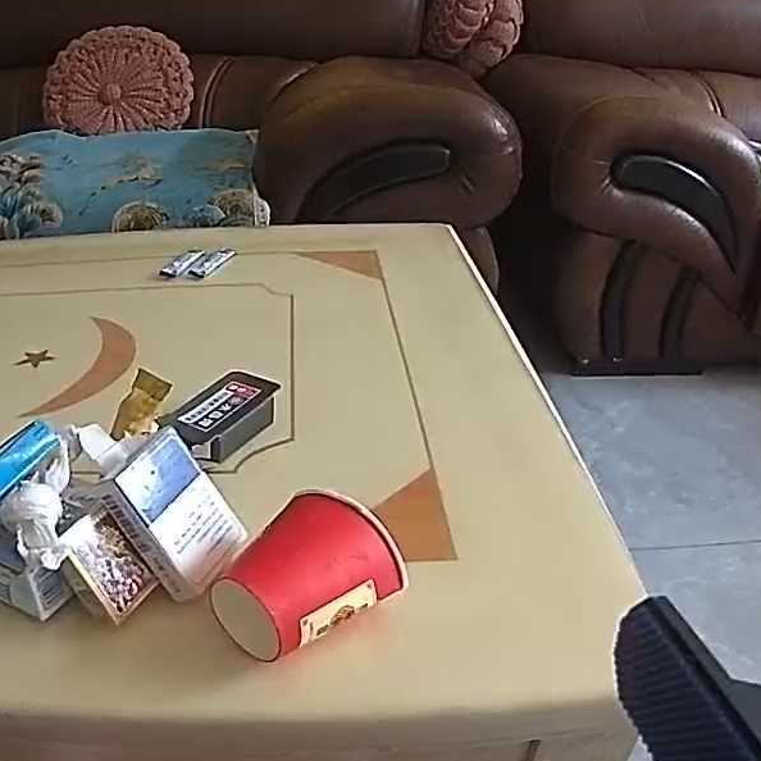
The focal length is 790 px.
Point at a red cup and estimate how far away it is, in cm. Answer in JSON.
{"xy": [323, 563], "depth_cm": 40.4}
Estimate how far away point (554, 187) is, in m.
1.44
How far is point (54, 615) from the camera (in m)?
0.44
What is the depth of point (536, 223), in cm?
158.9
